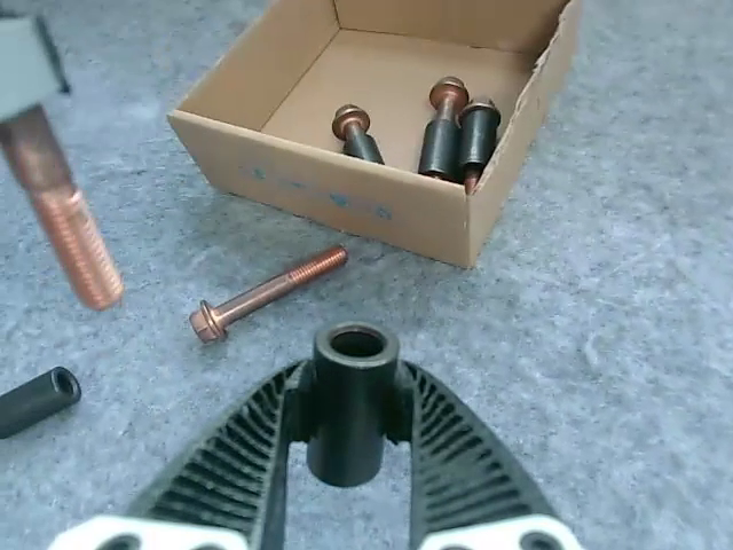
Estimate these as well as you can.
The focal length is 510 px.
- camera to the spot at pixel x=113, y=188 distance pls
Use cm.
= 30.1
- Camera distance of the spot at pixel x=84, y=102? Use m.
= 0.357
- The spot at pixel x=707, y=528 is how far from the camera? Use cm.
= 16.0
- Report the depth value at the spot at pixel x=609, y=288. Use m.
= 0.210
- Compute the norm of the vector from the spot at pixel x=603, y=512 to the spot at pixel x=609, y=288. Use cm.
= 8.5
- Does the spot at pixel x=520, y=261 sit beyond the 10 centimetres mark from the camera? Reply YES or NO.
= YES
